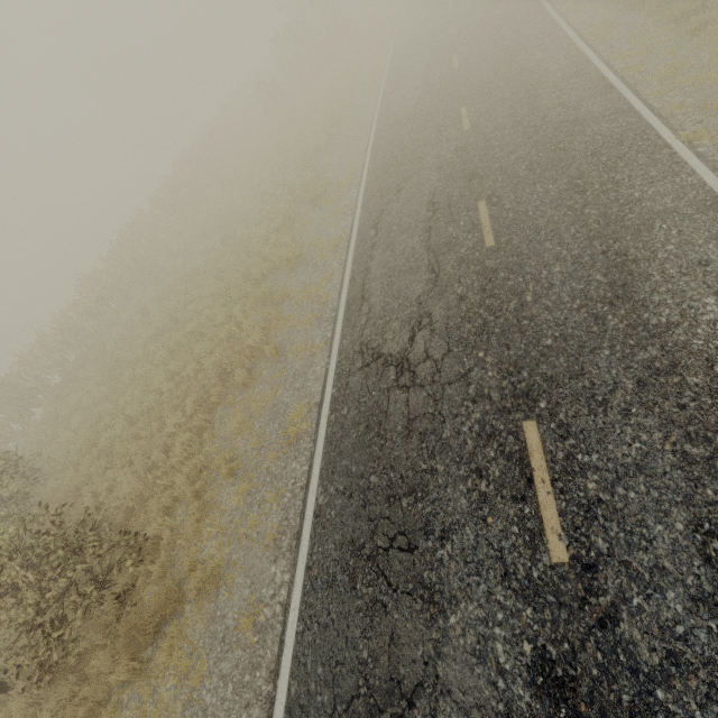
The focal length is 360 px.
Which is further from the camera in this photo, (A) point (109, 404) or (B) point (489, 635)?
(A) point (109, 404)

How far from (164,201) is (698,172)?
23494 millimetres

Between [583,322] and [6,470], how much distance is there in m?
12.4

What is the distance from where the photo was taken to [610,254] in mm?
6117

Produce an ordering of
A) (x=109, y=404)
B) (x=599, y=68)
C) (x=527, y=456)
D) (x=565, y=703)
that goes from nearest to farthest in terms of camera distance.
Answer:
(x=565, y=703) → (x=527, y=456) → (x=599, y=68) → (x=109, y=404)

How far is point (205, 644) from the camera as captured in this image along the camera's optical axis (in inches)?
225

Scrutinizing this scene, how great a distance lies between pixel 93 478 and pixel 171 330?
5.81 metres

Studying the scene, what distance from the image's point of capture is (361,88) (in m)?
20.3

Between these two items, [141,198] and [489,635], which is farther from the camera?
[141,198]

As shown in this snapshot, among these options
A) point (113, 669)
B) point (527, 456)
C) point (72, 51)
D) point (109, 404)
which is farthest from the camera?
point (72, 51)

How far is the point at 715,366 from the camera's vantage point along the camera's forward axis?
14.7ft

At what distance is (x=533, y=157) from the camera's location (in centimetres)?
866

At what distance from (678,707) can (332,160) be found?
17652 millimetres

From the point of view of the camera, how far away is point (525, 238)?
7219 millimetres

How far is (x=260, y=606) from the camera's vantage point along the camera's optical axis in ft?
18.3

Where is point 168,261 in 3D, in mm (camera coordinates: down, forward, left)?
(-4659, 17234, 9129)

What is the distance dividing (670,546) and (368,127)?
57.5 feet

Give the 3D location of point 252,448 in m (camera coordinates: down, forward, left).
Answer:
(1.92, 7.75, 2.29)

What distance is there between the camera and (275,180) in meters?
17.3

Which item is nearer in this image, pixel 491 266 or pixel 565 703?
pixel 565 703
